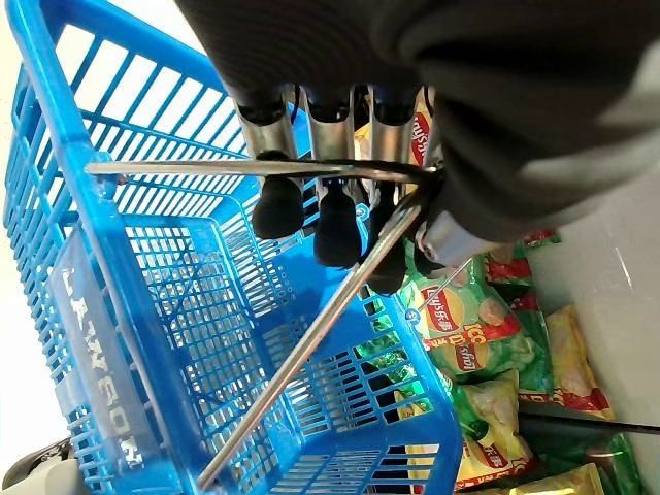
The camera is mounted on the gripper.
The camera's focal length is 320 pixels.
sensor-to-point at (496, 286) distance: 48.6 cm
depth to the point at (121, 451): 16.0 cm
depth gap the point at (444, 341) vs the point at (542, 137): 45.3 cm
camera-nearest of the point at (389, 84) and the point at (131, 451): The point at (389, 84)
